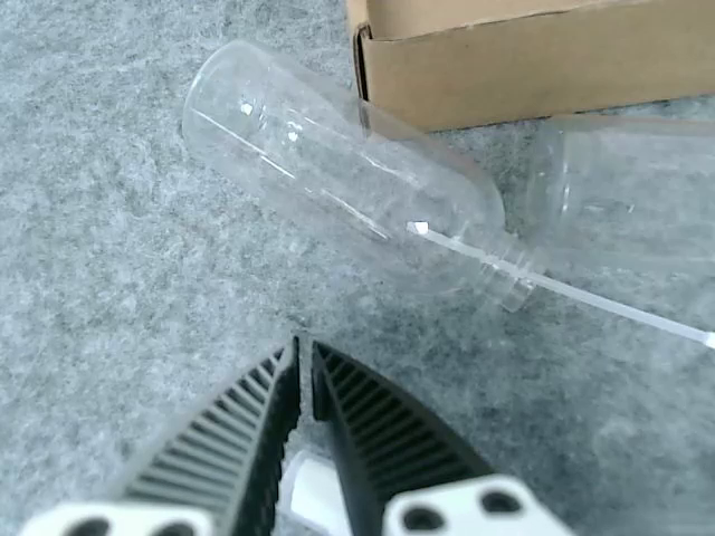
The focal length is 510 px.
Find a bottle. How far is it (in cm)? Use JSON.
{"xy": [363, 181], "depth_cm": 14.6}
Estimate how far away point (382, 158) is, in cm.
15.0
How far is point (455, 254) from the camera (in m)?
0.14
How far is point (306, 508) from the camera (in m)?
0.14
